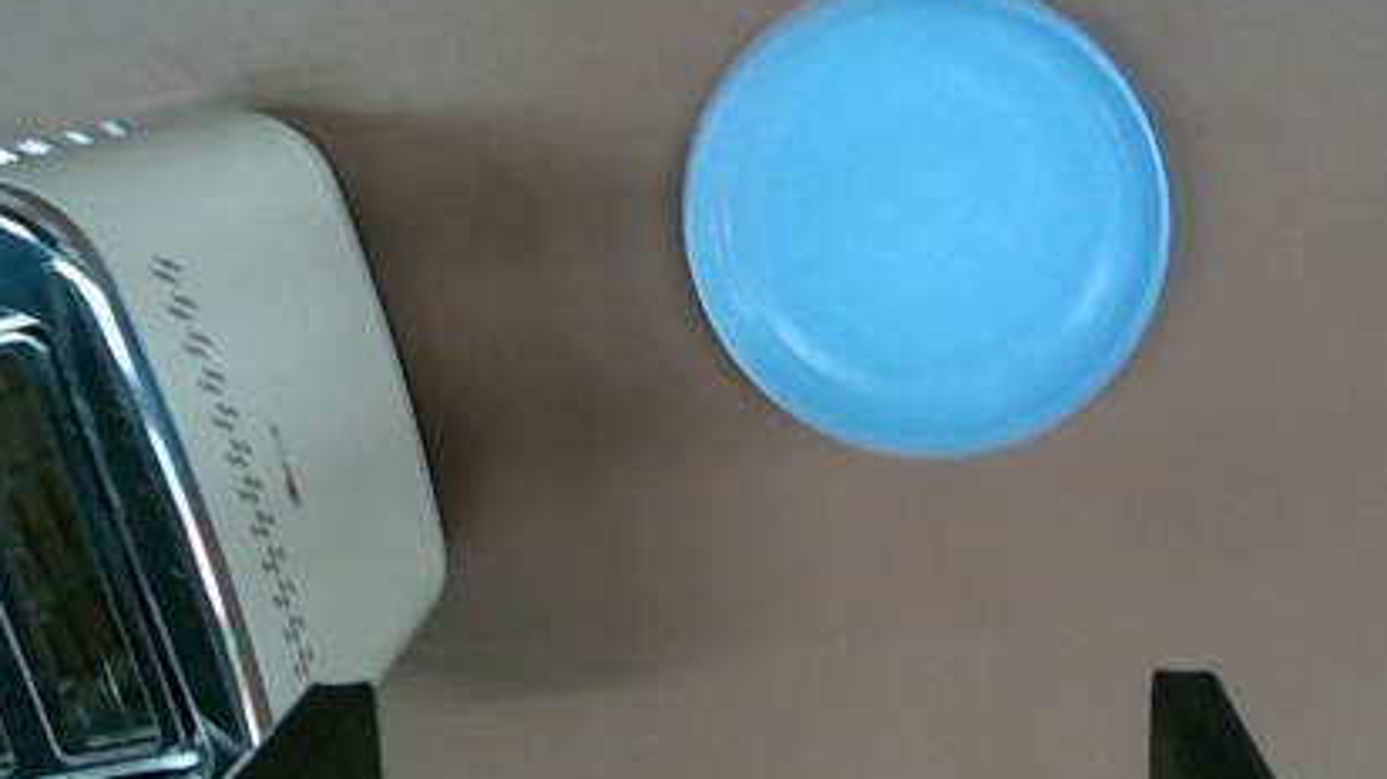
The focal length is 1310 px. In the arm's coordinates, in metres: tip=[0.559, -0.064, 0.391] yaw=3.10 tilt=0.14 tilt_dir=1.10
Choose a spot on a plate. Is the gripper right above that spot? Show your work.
Plate: pixel (925, 189)
Spot straight below the gripper: (886, 159)
Error right in the picture: about 0.017 m
Error up in the picture: about -0.013 m
Picture right, in the arm's axes = (cos(yaw), sin(yaw)) = (cos(3.10), sin(3.10)) = (-0.999, 0.042)
Picture up, in the arm's axes = (-sin(yaw), cos(yaw)) = (-0.042, -0.999)
Move = error right * picture right + error up * picture up = 0.017 * (-0.999, 0.042) + (-0.013) * (-0.042, -0.999) = (-0.016, 0.014) m
Goal = tip + move = (0.559, -0.064) + (-0.016, 0.014) = (0.543, -0.050) m
Length of the move = sqrt((-0.016)^2 + 0.014^2) = 0.021 m
Lined up (within 0.02 m)? 0.021 >= 0.02, so no
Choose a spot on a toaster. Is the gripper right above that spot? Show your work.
Toaster: pixel (102, 501)
Spot straight below the gripper: (886, 159)
Error right in the picture: about -0.241 m
Error up in the picture: about -0.076 m
Picture right, in the arm's axes = (cos(yaw), sin(yaw)) = (cos(3.10), sin(3.10)) = (-0.999, 0.042)
Picture up, in the arm's axes = (-sin(yaw), cos(yaw)) = (-0.042, -0.999)
Move = error right * picture right + error up * picture up = -0.241 * (-0.999, 0.042) + (-0.076) * (-0.042, -0.999) = (0.244, 0.066) m
Goal = tip + move = (0.559, -0.064) + (0.244, 0.066) = (0.803, 0.002) m
Length of the move = sqrt(0.244^2 + 0.066^2) = 0.253 m
Lined up (within 0.02 m)? 0.253 >= 0.02, so no
